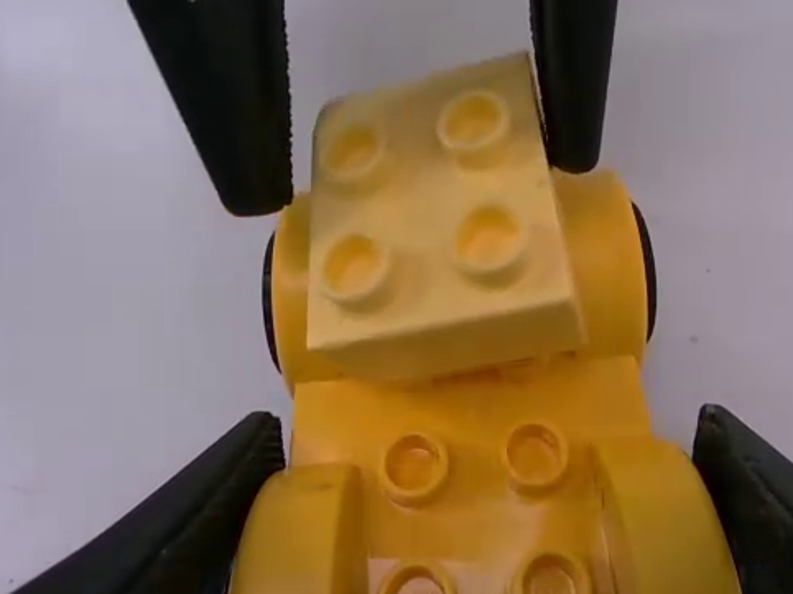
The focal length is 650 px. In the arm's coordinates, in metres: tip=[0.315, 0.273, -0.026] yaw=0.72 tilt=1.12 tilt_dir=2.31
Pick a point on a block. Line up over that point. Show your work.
Block: pixel (441, 273)
Where the gripper would land: (487, 448)
Gap right in the image: about -0.004 m
Gap up in the image: about 0.013 m
Image right, in the arm's axes = (cos(yaw), sin(yaw)) = (cos(0.72), sin(0.72)) = (0.752, 0.659)
Image up, in the arm's axes = (-sin(yaw), cos(yaw)) = (-0.659, 0.752)
Move = gap right * image right + gap up * image up = -0.004 * (0.752, 0.659) + 0.013 * (-0.659, 0.752) = (-0.012, 0.007) m
Goal = tip + move = (0.315, 0.273) + (-0.012, 0.007) = (0.303, 0.280) m
Distance to move = sqrt((-0.012)^2 + 0.007^2) = 0.014 m
Lined up before the move (within 0.02 m)? 0.014 < 0.02, so yes
